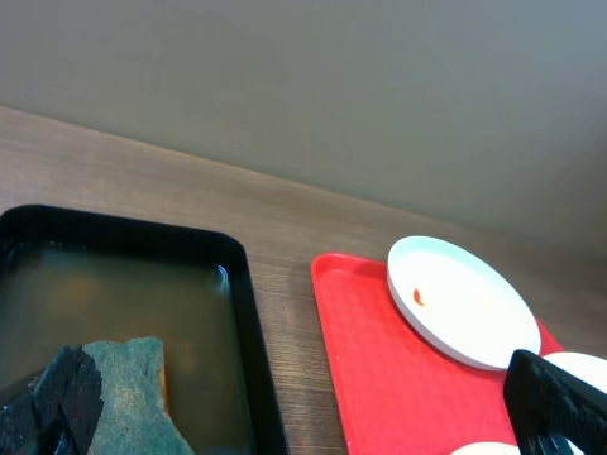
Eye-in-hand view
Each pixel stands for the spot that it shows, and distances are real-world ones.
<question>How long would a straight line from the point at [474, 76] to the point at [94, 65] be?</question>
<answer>Around 51.8 cm, point to point.</answer>
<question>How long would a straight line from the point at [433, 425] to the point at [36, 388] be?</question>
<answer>Around 31.6 cm, point to point.</answer>
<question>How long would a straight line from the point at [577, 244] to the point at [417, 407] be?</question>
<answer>Around 67.7 cm, point to point.</answer>
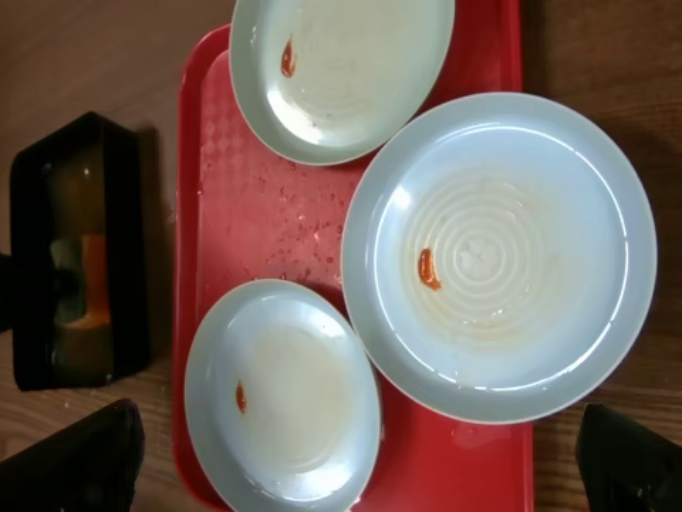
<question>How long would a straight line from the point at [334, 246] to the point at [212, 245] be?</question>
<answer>Around 12.8 cm, point to point.</answer>
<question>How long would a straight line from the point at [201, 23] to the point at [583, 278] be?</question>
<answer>Around 40.4 cm, point to point.</answer>
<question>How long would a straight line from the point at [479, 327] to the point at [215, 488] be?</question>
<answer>Around 24.0 cm, point to point.</answer>
